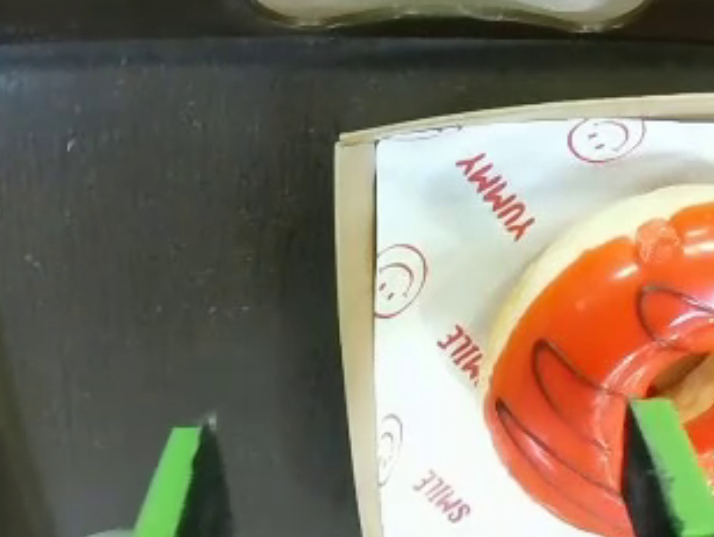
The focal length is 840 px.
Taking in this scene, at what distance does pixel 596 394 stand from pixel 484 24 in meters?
0.084

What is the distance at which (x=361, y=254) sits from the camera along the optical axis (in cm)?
18.9

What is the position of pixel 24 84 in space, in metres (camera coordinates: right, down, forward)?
(-0.080, -0.042, 0.189)

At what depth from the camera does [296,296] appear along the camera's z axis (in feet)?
0.691

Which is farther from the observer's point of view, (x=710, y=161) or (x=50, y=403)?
(x=50, y=403)

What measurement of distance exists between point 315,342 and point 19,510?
115 mm

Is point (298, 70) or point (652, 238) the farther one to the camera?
point (298, 70)

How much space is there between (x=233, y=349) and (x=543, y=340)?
0.083 meters

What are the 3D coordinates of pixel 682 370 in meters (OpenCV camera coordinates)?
(0.074, 0.025, 0.182)

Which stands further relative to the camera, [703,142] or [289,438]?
[289,438]

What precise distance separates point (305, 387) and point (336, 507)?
0.043m

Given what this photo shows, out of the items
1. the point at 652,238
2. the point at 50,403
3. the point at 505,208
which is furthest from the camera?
the point at 50,403

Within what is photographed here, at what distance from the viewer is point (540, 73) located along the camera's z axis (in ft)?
0.612

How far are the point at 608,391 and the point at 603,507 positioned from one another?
0.034 metres

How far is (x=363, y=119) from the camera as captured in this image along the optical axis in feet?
0.627

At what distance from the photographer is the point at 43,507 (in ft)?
0.806

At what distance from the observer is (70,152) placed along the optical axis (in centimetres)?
19.6

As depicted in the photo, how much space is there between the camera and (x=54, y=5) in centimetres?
16.9

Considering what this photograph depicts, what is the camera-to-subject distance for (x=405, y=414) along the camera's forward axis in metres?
0.212

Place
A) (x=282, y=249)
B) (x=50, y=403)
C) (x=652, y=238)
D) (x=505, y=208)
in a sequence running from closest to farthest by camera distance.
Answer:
(x=652, y=238) → (x=505, y=208) → (x=282, y=249) → (x=50, y=403)

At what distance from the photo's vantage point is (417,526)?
231mm

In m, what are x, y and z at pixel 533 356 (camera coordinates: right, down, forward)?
(0.037, 0.019, 0.177)

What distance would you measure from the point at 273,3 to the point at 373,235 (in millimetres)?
56
